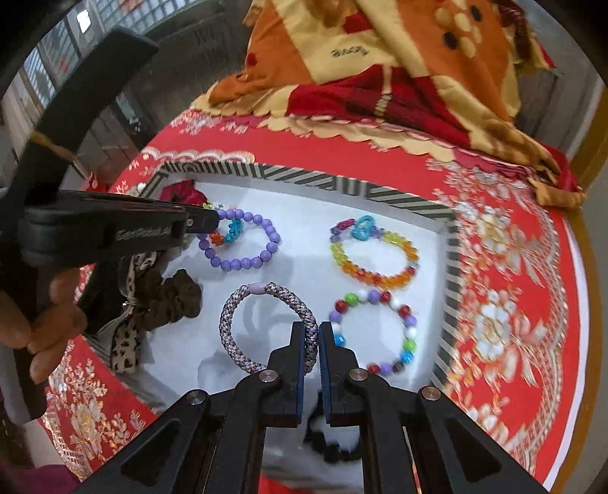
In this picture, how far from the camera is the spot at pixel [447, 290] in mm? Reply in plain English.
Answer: Close to 154mm.
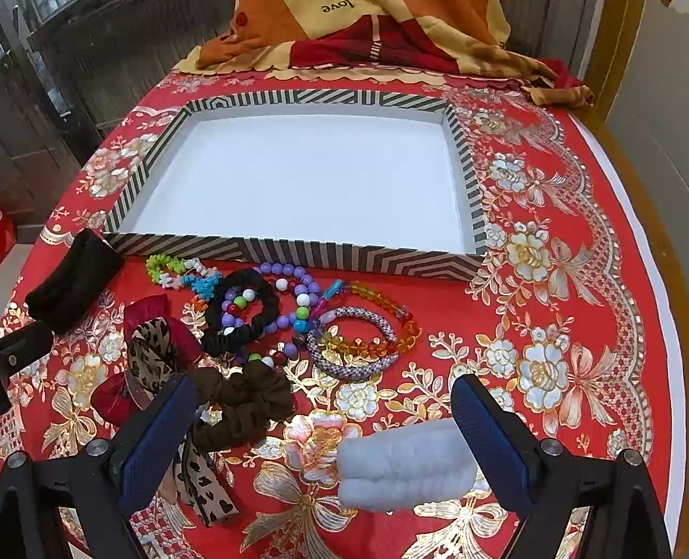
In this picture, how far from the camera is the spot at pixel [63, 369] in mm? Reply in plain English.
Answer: Close to 210mm.
